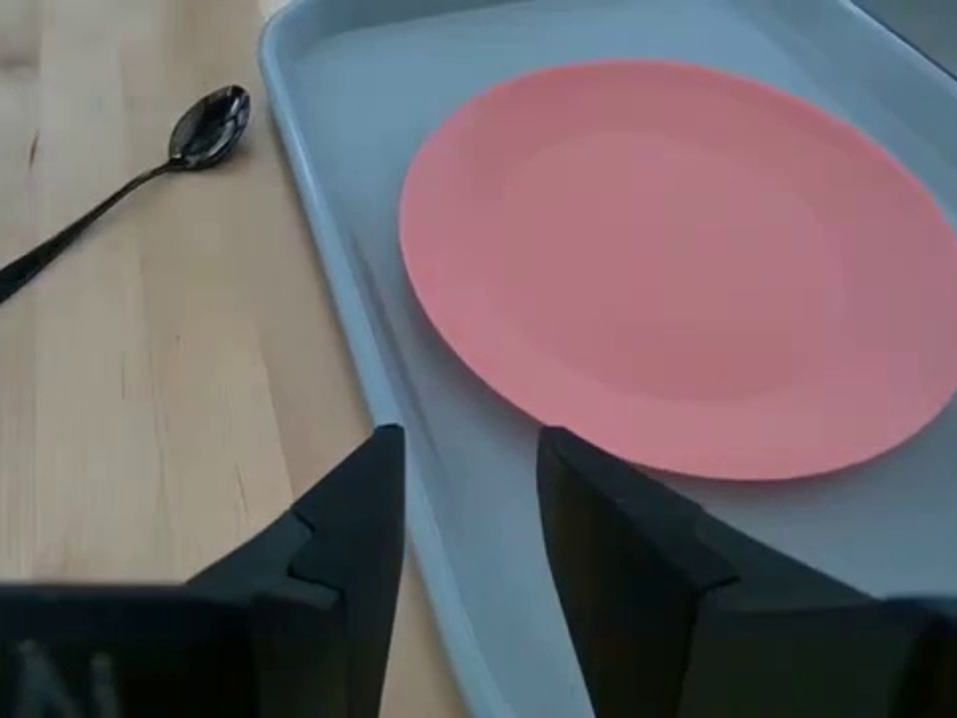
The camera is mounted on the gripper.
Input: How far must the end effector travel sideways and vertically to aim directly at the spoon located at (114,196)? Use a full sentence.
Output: To point right at the spoon located at (114,196), I need to shift 15.7 cm left and 1.9 cm up.
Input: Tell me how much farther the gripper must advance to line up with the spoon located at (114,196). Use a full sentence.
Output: For the fingertips to be even with the spoon located at (114,196), the arm must advance 23.5 cm.
